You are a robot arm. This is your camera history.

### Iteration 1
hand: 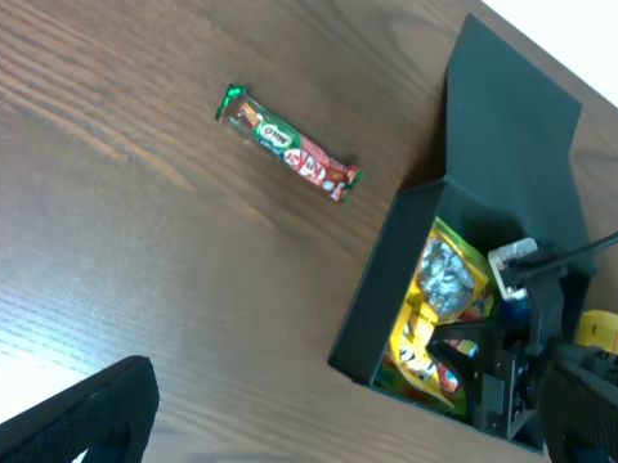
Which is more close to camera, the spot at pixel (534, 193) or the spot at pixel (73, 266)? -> I'd say the spot at pixel (73, 266).

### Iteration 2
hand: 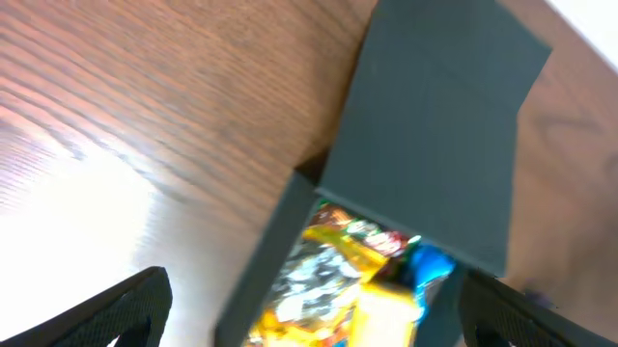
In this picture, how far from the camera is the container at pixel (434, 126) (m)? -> Close to 0.280 meters.
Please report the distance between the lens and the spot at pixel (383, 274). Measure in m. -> Maybe 0.314 meters.
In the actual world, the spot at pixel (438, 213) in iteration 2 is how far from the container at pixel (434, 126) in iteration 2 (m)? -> 0.078 meters

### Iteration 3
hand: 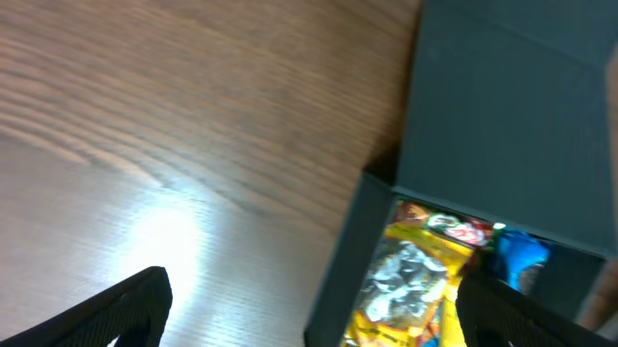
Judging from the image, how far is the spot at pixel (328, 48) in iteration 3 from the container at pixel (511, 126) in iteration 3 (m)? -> I'd say 0.164 meters.
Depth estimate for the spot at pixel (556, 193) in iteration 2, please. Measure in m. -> It's 0.388 meters away.
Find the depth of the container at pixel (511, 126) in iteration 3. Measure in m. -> The container at pixel (511, 126) in iteration 3 sits about 0.254 meters away.
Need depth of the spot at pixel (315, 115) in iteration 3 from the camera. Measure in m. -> Looks like 0.280 meters.
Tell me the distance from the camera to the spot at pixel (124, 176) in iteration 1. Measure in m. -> Estimated at 0.344 meters.
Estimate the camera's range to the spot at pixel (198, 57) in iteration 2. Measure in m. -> Its depth is about 0.255 meters.
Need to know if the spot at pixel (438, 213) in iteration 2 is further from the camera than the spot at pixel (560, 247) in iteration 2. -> No.
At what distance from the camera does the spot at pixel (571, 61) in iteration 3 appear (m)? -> 0.290 meters or so.
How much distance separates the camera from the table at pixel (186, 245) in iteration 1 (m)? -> Estimated at 0.355 meters.
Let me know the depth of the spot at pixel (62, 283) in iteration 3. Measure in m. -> I'd estimate 0.284 meters.
